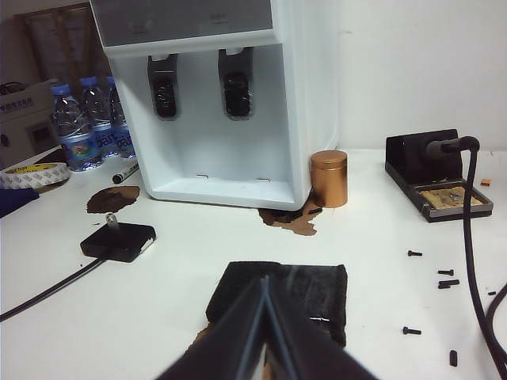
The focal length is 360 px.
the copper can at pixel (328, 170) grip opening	4.4 cm
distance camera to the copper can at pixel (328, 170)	45.2 cm
